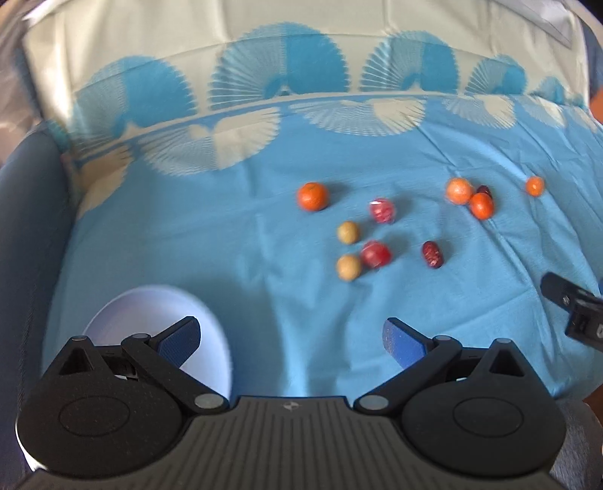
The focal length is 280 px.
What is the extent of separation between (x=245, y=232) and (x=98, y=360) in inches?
11.22

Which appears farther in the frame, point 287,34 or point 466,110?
point 466,110

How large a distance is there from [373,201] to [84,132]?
0.536 metres

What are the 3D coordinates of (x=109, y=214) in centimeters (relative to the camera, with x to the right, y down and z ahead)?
(-30.6, -6.3, 39.4)

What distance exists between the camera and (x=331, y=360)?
0.814ft

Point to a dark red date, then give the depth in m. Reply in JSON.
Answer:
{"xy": [432, 254], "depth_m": 0.288}

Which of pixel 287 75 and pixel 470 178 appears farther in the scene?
pixel 287 75

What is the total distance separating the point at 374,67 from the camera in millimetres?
467

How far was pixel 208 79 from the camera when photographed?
1.394 ft

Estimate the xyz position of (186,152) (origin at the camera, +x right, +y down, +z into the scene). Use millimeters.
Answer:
(-190, -177, 451)

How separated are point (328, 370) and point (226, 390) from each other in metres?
0.094

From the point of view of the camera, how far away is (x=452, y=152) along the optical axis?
398 mm

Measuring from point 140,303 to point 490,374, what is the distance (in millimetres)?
318

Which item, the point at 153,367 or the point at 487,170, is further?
the point at 487,170

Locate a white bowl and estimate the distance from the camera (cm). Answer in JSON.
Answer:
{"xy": [151, 313], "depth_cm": 27.8}

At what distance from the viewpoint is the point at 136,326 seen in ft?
0.893

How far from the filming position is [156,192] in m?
0.407

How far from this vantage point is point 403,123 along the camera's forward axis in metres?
0.450

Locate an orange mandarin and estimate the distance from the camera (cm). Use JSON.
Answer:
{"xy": [313, 196], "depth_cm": 34.0}

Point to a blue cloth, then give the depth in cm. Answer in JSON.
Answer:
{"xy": [264, 264], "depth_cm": 31.9}

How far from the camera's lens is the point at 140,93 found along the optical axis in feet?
1.310
